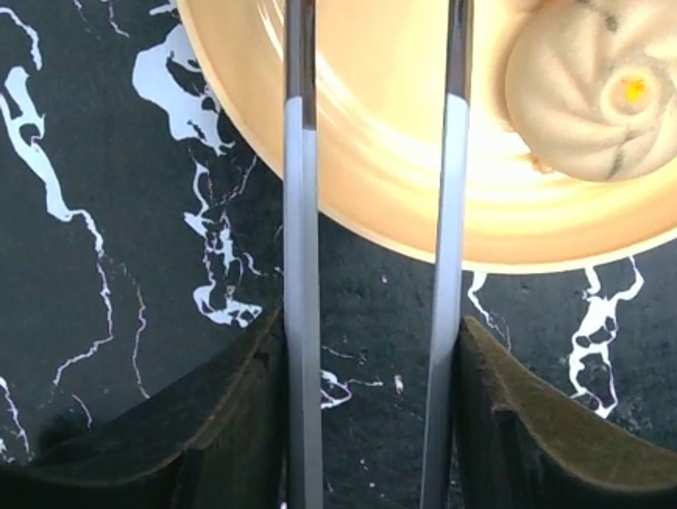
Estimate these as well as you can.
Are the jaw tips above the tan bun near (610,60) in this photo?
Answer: No.
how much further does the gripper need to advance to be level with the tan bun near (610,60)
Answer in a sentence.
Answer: For the fingertips to be even with the tan bun near (610,60), the arm must advance 0.066 m.
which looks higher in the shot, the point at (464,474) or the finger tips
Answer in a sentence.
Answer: The finger tips are higher in the shot.
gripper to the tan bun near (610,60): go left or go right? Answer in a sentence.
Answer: To reach the tan bun near (610,60), the hand has to go right.
